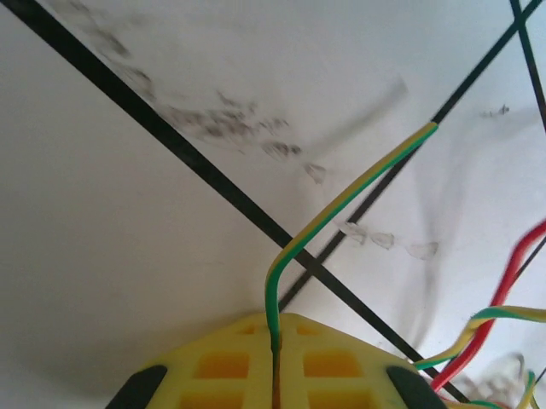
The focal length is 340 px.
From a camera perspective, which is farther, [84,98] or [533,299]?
[533,299]

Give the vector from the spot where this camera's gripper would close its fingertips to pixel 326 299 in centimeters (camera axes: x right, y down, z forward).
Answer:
(1.5, -0.6, 0.9)

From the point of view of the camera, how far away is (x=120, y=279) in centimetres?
7.3

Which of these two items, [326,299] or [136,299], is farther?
[326,299]

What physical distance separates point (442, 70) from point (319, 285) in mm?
72

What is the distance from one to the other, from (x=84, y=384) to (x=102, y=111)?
0.202 ft

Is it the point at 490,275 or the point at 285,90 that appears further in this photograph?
the point at 490,275

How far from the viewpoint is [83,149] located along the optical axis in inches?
2.48

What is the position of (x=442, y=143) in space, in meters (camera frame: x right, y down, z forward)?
(0.054, -0.020, 0.105)

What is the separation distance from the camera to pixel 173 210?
74mm

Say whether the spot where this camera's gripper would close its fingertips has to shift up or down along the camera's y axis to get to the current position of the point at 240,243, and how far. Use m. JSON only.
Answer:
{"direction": "up", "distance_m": 0.025}

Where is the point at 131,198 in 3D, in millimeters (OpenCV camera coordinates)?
(-29, -2, 69)

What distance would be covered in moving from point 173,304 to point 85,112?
4.6 centimetres

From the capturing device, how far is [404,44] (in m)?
0.09

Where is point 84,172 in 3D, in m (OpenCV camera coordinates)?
(-0.036, -0.006, 0.064)

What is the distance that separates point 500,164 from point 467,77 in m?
0.04

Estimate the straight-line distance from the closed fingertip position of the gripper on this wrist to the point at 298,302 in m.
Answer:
0.01

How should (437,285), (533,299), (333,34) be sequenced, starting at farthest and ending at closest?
(533,299) > (437,285) > (333,34)

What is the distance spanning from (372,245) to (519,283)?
0.331 feet

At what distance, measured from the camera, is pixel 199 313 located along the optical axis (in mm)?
84

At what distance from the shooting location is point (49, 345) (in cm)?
7.0

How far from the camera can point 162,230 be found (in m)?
0.07

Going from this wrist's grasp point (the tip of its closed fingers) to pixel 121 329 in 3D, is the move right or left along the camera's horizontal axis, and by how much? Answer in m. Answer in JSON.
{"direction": "left", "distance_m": 0.036}

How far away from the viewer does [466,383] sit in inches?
6.38

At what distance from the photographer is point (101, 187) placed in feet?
0.22

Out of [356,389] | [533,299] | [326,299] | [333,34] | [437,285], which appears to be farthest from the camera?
[533,299]

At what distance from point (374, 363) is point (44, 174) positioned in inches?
2.82
